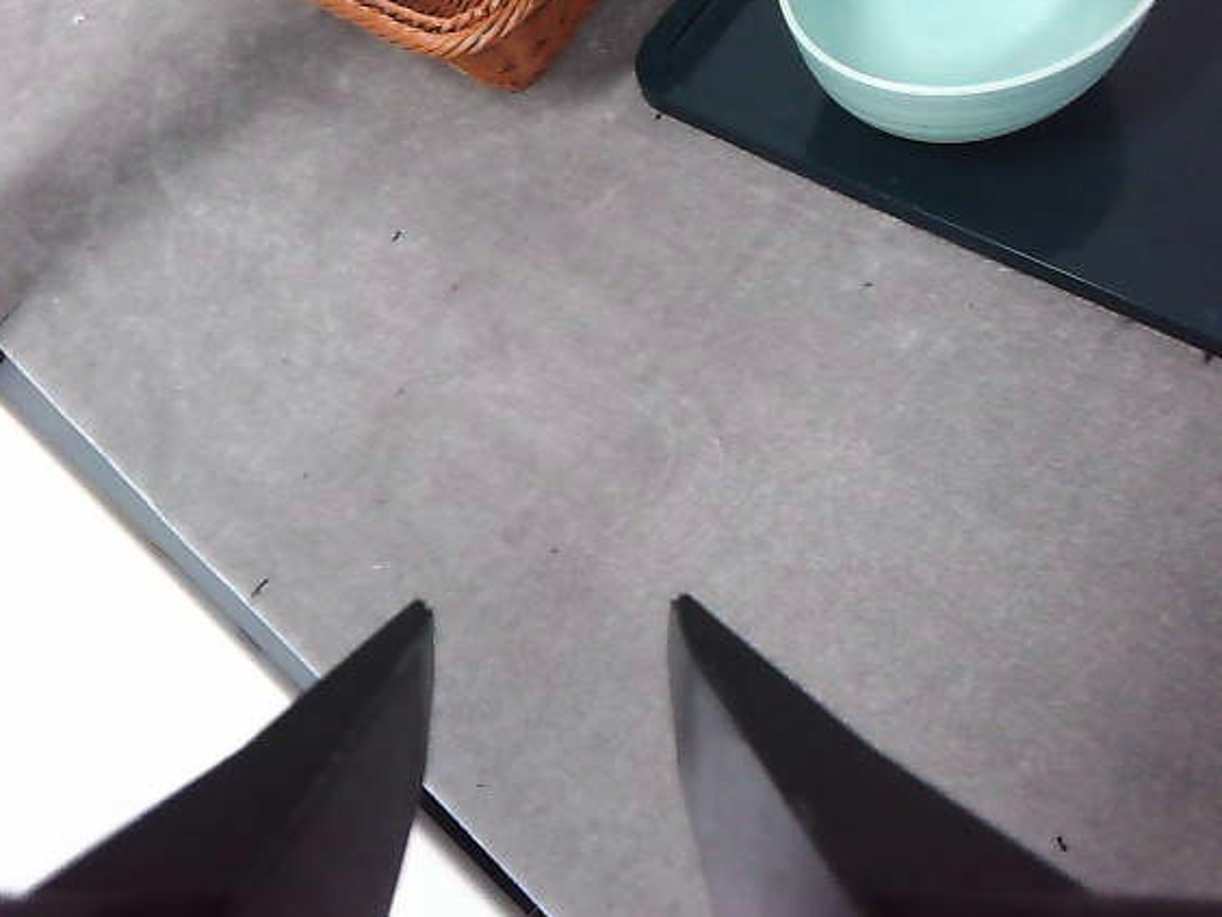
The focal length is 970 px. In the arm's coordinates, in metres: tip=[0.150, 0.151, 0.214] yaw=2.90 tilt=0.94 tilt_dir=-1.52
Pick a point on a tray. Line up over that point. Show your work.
Tray: at (1099, 200)
Spot straight below the gripper: (786, 813)
Error right in the picture ≈ 0.125 m
Error up in the picture ≈ 0.184 m
Picture right, in the arm's axes = (cos(yaw), sin(yaw)) = (cos(2.90), sin(2.90)) = (-0.971, 0.239)
Picture up, in the arm's axes = (-sin(yaw), cos(yaw)) = (-0.239, -0.971)
Move = error right × picture right + error up × picture up = 0.125 × (-0.971, 0.239) + 0.184 × (-0.239, -0.971) = (-0.165, -0.149) m
Target = tip + move = (0.150, 0.151) + (-0.165, -0.149) = (-0.015, 0.002) m
Distance to move = √((-0.165)² + (-0.149)²) = 0.222 m
Lined up before moving (within 0.02 m)? 0.222 ≥ 0.02, so no
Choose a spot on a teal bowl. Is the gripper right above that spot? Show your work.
Teal bowl: at (954, 9)
Spot straight below the gripper: (786, 813)
Error right in the picture ≈ 0.097 m
Error up in the picture ≈ 0.276 m
Picture right, in the arm's axes = (cos(yaw), sin(yaw)) = (cos(2.90), sin(2.90)) = (-0.971, 0.239)
Picture up, in the arm's axes = (-sin(yaw), cos(yaw)) = (-0.239, -0.971)
Move = error right × picture right + error up × picture up = 0.097 × (-0.971, 0.239) + 0.276 × (-0.239, -0.971) = (-0.160, -0.245) m
Target = tip + move = (0.150, 0.151) + (-0.160, -0.245) = (-0.010, -0.094) m
Distance to move = √((-0.160)² + (-0.245)²) = 0.293 m
Lined up (within 0.02 m)? 0.293 ≥ 0.02, so no
